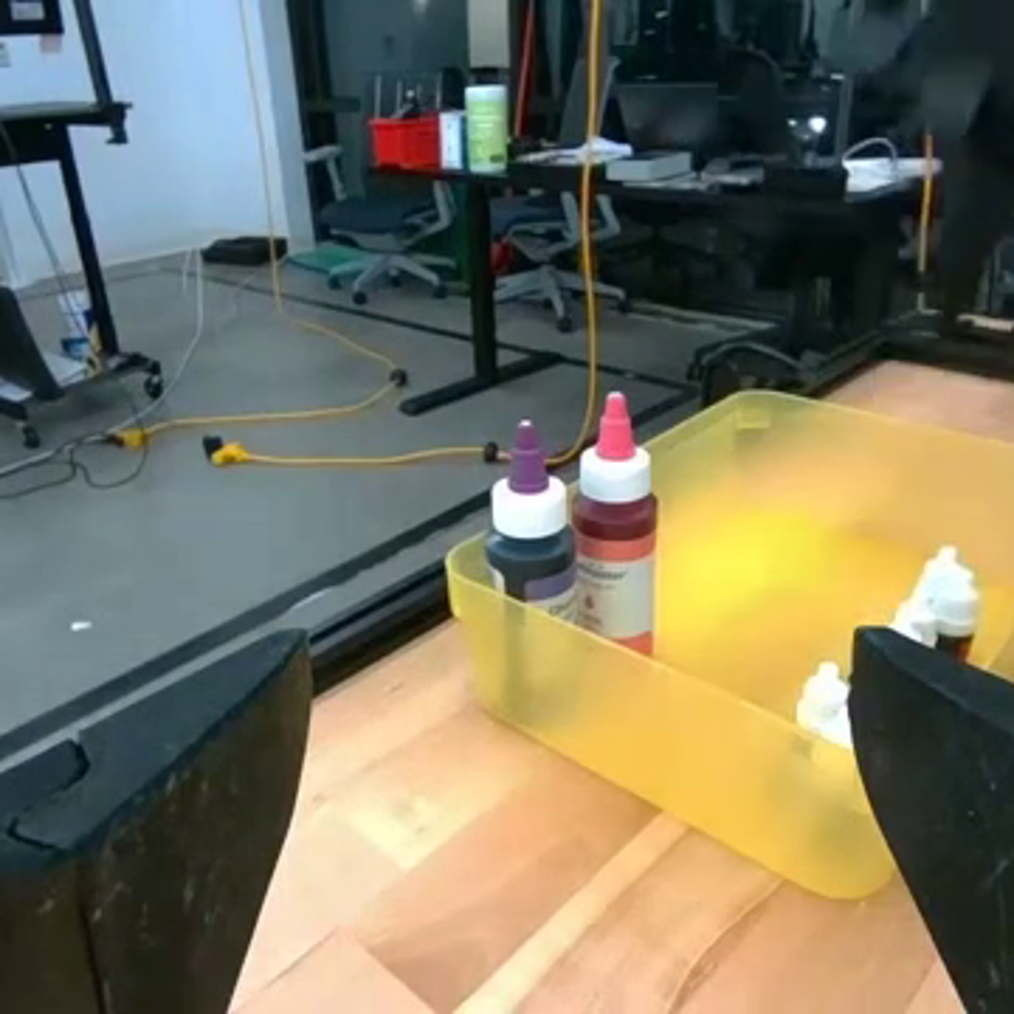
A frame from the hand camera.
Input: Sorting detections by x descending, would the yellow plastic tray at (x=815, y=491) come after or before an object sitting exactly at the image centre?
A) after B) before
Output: B)
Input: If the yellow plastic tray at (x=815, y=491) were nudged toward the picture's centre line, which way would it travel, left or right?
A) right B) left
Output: B)
